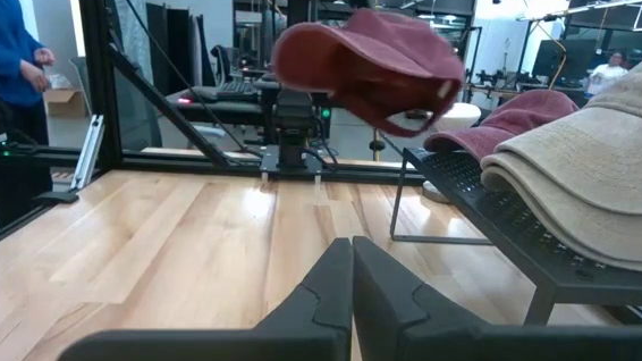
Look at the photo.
What's the distance from my viewpoint to pixel <260, 266>? Report lengths in cm. A rough figure will do. Answer in JSON. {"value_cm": 45}
With pixel <604, 301> as zero, what's the depth of pixel <636, 11>? Report lengths in cm. A rough figure will do. Answer in JSON. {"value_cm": 357}
What's the camera depth reading for pixel <60, 278>? Report lengths in cm. A rough figure will do. Answer in JSON. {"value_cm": 39}
I want to know how far pixel <120, 140> is from the camera. Report lengths in cm. A rough figure will do. Answer in JSON. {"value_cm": 72}
Pixel <113, 275> — depth? Report lengths in cm. A rough figure will do. Answer in JSON. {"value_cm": 40}
Would pixel <3, 103> be more than 40 cm from the camera in this shot? Answer in JSON. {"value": true}
distance from pixel <3, 103> to pixel <604, 301>? Report lengths in cm. A rough figure will do. Answer in JSON. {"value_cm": 96}
